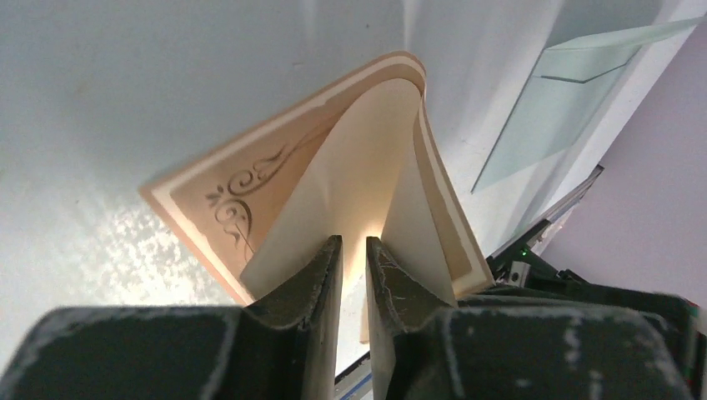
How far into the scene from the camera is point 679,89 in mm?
556

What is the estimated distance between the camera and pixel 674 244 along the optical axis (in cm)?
64.4

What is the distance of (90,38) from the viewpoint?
0.073m

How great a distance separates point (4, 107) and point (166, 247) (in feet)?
0.191

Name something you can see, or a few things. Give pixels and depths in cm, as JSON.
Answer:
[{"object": "envelope", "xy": [574, 92], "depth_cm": 30.1}]

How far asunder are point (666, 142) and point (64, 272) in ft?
2.589

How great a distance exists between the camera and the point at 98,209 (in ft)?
0.314

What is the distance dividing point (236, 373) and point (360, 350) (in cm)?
33.3

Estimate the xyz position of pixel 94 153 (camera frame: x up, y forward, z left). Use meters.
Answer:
(0.011, 0.087, 0.064)

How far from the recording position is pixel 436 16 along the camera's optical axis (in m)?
0.136

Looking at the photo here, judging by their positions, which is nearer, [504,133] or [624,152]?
[504,133]

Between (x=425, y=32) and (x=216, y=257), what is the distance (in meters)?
0.118

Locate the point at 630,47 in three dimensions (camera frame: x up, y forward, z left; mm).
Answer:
(141, 327, -253)

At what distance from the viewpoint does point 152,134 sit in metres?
0.093

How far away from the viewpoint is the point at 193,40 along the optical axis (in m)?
0.086

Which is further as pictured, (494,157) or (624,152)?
(624,152)

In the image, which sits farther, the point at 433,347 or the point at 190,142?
the point at 190,142

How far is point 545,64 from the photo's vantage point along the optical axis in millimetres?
228
